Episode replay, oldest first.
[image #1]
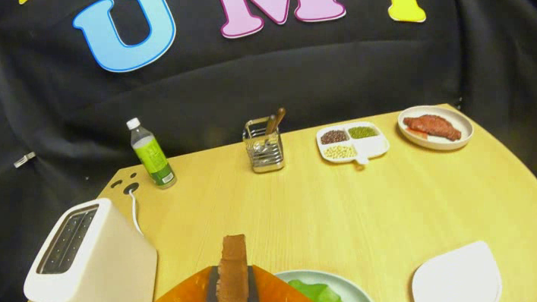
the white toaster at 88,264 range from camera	0.19 m.
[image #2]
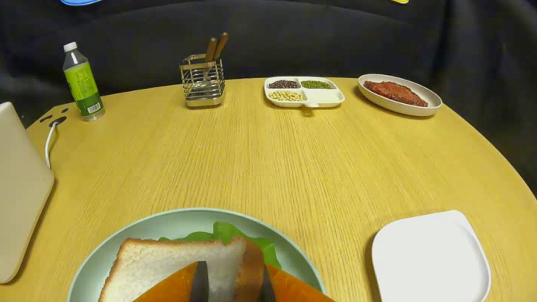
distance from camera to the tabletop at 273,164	0.31 m.
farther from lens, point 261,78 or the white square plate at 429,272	Point 261,78.
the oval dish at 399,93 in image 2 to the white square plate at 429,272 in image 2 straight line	0.44 m.
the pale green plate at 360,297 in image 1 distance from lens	0.23 m.
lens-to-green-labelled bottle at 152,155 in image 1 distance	0.55 m.
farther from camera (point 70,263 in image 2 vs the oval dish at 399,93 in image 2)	The oval dish at 399,93 in image 2.
